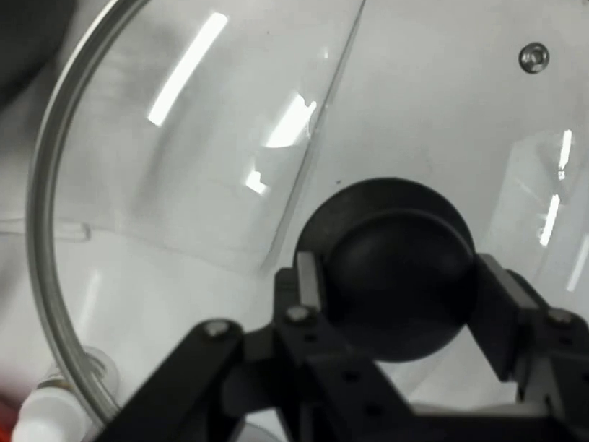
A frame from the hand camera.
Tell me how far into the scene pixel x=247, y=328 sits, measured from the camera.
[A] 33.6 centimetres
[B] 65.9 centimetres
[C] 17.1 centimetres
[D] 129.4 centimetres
A
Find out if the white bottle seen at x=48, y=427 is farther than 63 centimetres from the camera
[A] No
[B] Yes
A
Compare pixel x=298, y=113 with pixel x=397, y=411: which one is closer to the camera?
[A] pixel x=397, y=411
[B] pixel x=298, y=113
A
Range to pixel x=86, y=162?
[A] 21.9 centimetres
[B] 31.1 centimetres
B
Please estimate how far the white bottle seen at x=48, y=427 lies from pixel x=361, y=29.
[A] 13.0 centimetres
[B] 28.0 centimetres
B
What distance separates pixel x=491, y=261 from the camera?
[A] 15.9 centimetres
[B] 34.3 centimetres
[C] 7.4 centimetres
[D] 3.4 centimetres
A
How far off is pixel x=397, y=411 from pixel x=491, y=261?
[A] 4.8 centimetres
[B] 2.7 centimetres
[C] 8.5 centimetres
C
